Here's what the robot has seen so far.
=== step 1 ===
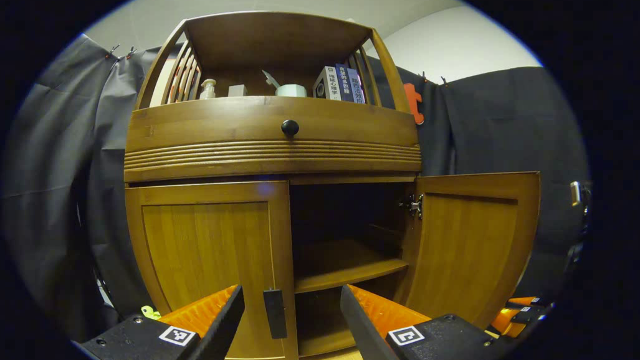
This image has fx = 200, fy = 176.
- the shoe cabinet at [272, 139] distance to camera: 31.2 centimeters
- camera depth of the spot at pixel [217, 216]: 27.8 centimeters
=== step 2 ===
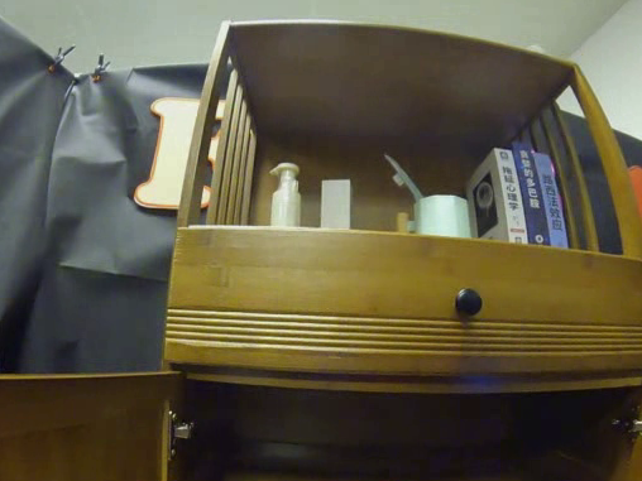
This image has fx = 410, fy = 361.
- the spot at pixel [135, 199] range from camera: 78.0 centimeters
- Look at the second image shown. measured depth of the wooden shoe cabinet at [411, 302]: 30.7 centimeters
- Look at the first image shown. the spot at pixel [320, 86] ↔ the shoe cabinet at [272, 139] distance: 47.0 centimeters
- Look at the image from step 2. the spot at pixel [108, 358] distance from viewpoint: 66.7 centimeters
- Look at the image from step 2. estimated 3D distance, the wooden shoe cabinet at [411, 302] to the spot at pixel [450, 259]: 5.3 centimeters
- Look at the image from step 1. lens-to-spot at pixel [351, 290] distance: 12.8 centimeters
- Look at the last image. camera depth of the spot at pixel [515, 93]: 63.7 centimeters
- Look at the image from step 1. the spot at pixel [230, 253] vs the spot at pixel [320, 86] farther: the spot at pixel [320, 86]
